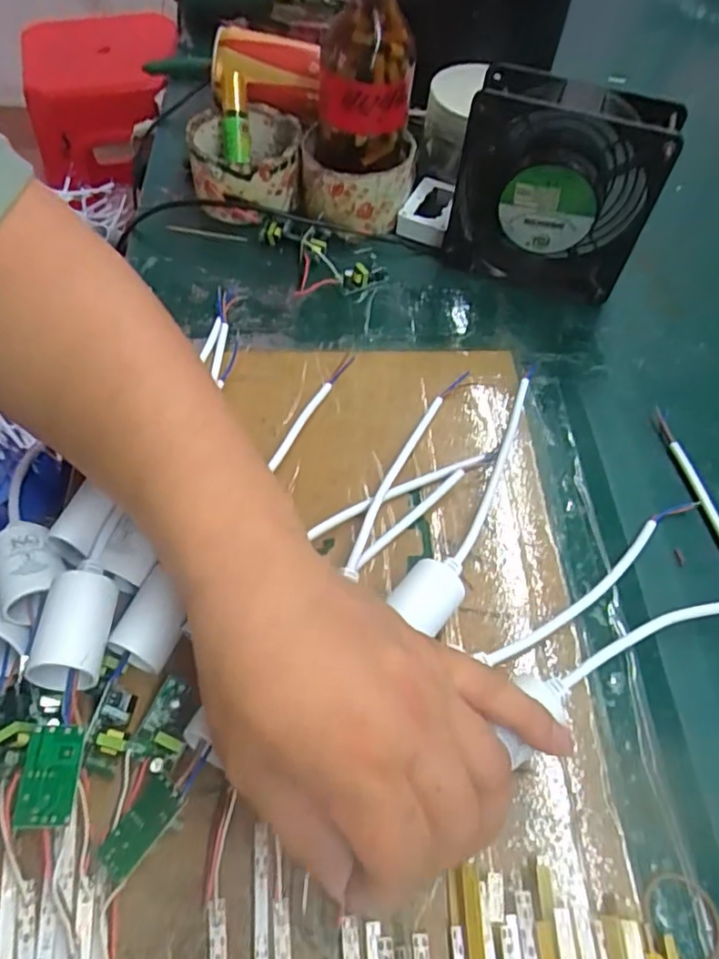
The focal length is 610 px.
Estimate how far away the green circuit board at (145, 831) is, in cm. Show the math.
Edge pixels: (173, 783), (106, 880)
Real span ≈ 4.6 cm
Span in pixels = sqrt((173 - 106)^2 + (880 - 783)^2) = 118 px
Distance = focal length * real span / span in pixels = 610 * 4.6 / 118 = 23.8 cm
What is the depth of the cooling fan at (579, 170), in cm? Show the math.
Edge pixels: (462, 146), (660, 195)
Real span ≈ 13.3 cm
Span in pixels = sqrt((660 - 462)^2 + (195 - 146)^2) = 204 px
Distance = focal length * real span / span in pixels = 610 * 13.3 / 204 = 39.8 cm
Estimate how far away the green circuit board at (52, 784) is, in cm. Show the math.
Edge pixels: (60, 725), (38, 829)
Real span ≈ 4.1 cm
Span in pixels = sqrt((60 - 38)^2 + (829 - 725)^2) = 106 px
Distance = focal length * real span / span in pixels = 610 * 4.1 / 106 = 23.6 cm
